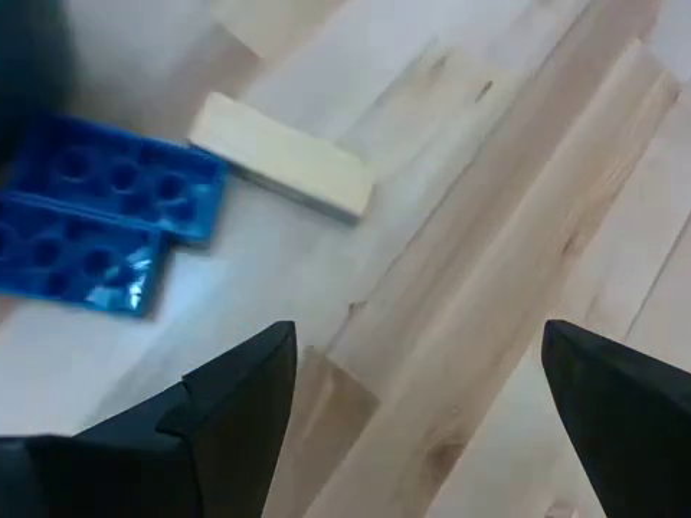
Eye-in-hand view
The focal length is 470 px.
Depth to the light wood block near column 282, row 153, please.
[a] 6 centimetres
[b] 19 centimetres
[c] 11 centimetres
[d] 34 centimetres
b
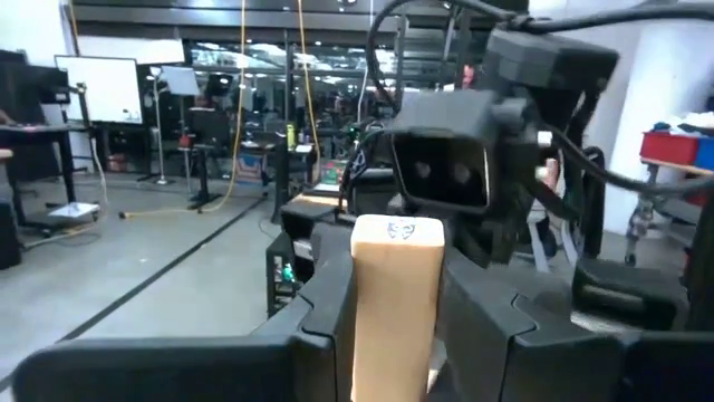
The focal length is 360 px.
Depth to the point at column 11, row 277, please.
[a] 138 centimetres
[b] 71 centimetres
[c] 266 centimetres
[d] 512 centimetres
c
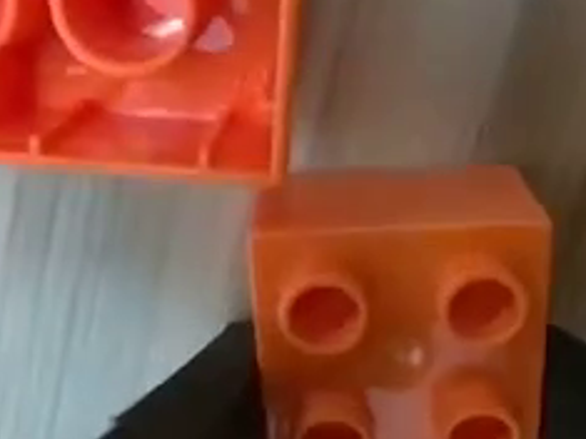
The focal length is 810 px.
Depth to the small orange four-stud brick near column 400, row 320, please.
[a] 4 centimetres
[b] 9 centimetres
[c] 2 centimetres
[d] 1 centimetre
b
